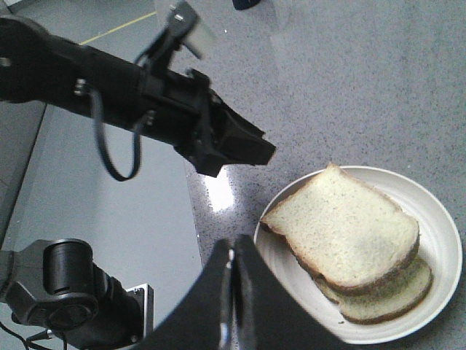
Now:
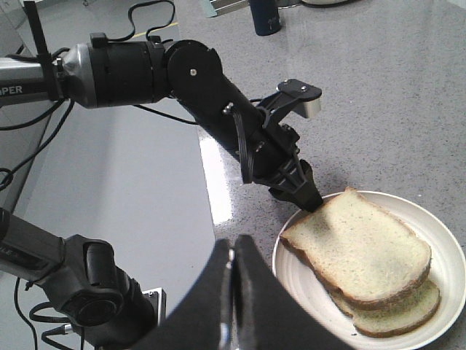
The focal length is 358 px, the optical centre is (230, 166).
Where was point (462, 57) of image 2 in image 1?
[451, 14]
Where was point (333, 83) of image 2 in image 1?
[315, 53]
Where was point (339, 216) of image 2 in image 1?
[321, 195]
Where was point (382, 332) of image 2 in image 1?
[370, 319]
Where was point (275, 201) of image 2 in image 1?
[257, 184]
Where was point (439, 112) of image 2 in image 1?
[428, 75]
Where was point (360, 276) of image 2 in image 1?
[343, 260]
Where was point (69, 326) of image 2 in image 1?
[50, 331]
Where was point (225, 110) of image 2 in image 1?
moved
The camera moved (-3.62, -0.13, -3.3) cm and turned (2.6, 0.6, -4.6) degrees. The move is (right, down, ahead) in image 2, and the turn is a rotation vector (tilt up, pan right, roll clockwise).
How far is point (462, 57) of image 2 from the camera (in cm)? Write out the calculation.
Match in image 1: (451, 14)
Lens distortion: small
With the camera's turn undone = (451, 14) rotated by (-2.6, -0.6, 4.6) degrees = (453, 51)
Shift in x = 453 - 462 = -9 px, too small to triangulate
Depth ≈ 65.5 cm
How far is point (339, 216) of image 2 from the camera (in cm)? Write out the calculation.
Match in image 1: (321, 195)
Lens distortion: small
With the camera's turn undone = (321, 195) rotated by (-2.6, -0.6, 4.6) degrees = (314, 218)
Shift in x = 314 - 339 = -25 px
Pixels from centre = 314 - 230 = 84 px
Depth = (focal length * move right - pixels from centre * move ahead) / shift = (358 * (-3.62) - 84 * (-3.3)) / (-25) = (-1295.96 - (-277.2)) / (-25) = -1018.76 / (-25) = 40.8 cm
